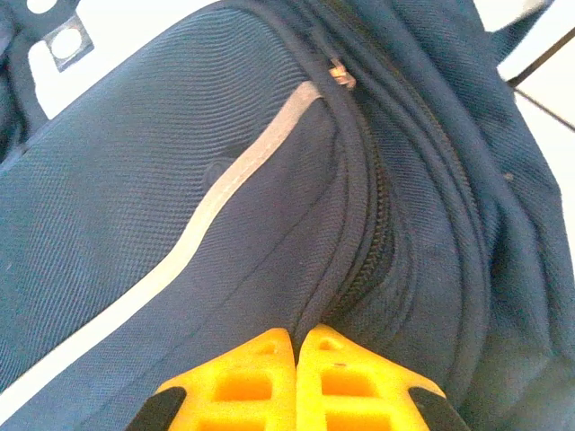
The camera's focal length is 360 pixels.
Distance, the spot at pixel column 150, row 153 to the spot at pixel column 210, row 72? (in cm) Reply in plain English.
Just about 3.5 centimetres.
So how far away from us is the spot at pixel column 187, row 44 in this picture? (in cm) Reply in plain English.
It's roughly 12.7 centimetres from the lens.
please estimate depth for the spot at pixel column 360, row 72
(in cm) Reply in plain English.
Maybe 11.3 centimetres.
